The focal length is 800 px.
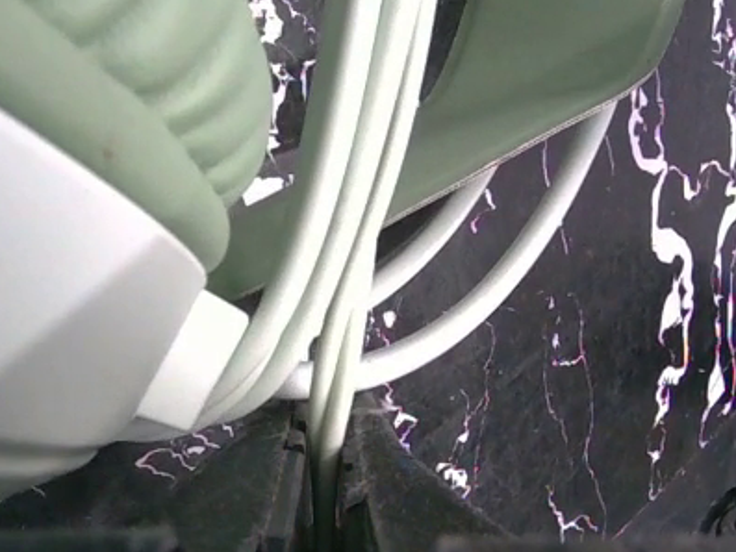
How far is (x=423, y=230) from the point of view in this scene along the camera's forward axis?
0.637ft

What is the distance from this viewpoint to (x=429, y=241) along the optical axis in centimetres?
19.2

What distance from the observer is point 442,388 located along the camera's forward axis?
8.58 inches

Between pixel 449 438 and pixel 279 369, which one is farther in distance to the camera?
pixel 449 438

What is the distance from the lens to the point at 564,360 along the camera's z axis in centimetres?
25.4

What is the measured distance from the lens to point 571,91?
0.543 ft

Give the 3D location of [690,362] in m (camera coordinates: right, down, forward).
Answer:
(0.125, 0.034, 0.316)

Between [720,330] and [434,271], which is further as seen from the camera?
[720,330]

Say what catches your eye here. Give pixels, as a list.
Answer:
- cord [364,126]

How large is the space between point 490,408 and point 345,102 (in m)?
0.15

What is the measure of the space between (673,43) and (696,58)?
0.053 feet

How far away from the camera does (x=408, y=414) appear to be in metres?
0.21

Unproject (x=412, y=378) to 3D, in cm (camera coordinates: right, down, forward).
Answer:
(1.1, 2.7, 20.9)

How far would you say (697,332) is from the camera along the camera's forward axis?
31.3cm

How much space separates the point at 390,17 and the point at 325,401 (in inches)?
2.02

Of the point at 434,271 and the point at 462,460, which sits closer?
the point at 434,271

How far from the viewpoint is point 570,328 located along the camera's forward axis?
0.828 feet

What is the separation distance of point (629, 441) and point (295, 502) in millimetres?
235
